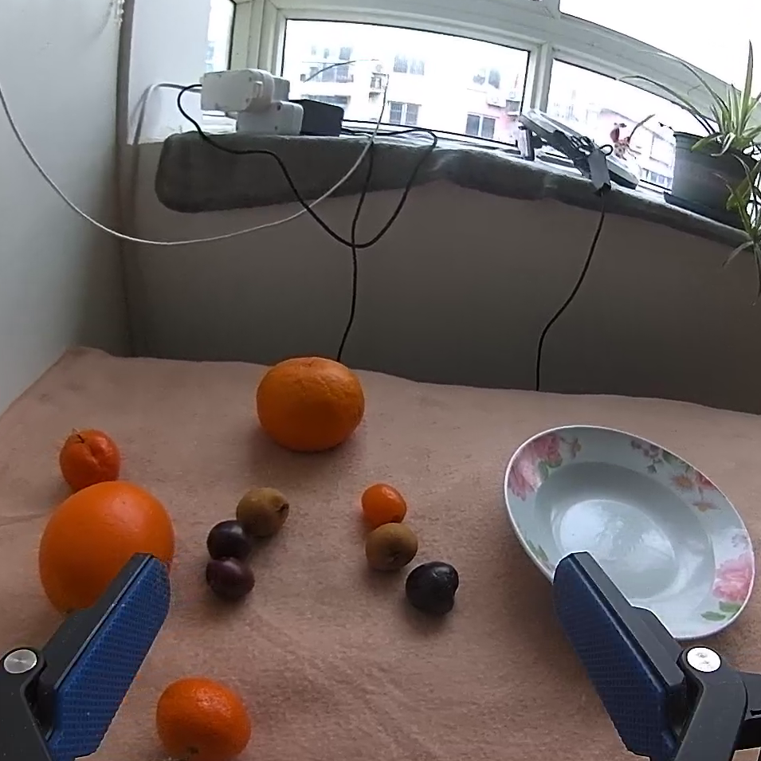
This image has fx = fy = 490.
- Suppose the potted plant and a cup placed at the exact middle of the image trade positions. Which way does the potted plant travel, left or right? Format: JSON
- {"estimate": "left"}
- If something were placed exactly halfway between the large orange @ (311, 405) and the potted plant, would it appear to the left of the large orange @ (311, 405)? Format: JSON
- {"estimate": "no"}
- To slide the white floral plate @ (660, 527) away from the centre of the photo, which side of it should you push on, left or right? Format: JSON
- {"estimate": "left"}
